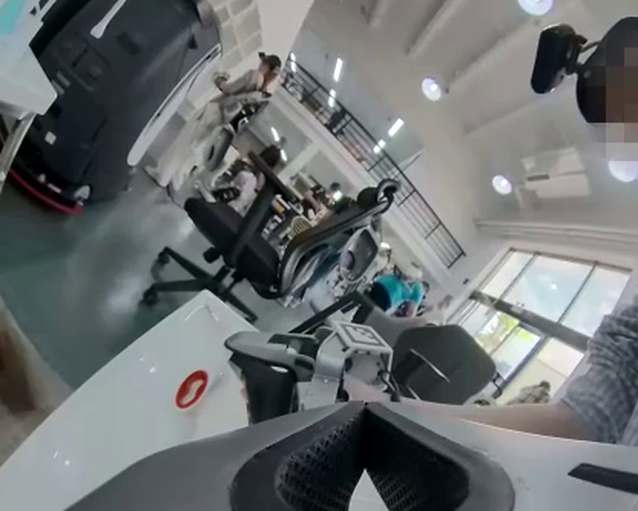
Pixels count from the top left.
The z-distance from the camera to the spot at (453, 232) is 20 ft.
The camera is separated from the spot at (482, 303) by 16 ft.
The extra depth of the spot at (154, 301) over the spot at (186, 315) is 2 ft.
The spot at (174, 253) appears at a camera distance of 4 ft.
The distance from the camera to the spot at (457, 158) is 18 ft.
